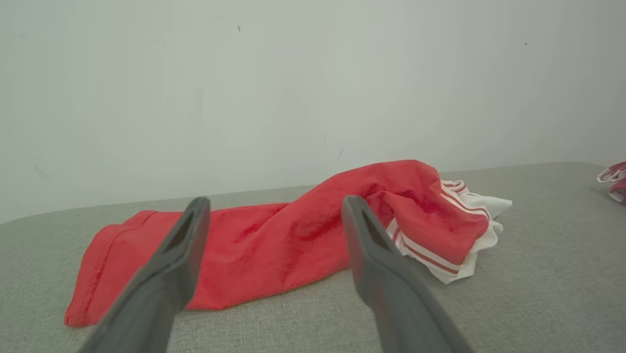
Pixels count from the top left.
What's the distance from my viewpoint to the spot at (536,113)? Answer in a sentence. The range from the camera to the spot at (536,113) is 78.7 cm.
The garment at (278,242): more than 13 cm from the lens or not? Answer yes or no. yes
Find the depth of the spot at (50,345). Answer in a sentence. The spot at (50,345) has a depth from the camera of 23.1 cm.
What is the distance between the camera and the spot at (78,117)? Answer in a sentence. The spot at (78,117) sits 56.4 cm from the camera.
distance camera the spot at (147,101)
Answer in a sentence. The estimated depth of the spot at (147,101) from the camera is 58.6 cm.
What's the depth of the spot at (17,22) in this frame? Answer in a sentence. The spot at (17,22) appears at a camera distance of 49.7 cm.
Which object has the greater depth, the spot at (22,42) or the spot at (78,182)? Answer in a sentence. When the spot at (22,42) and the spot at (78,182) are compared by camera distance, the farther is the spot at (78,182).
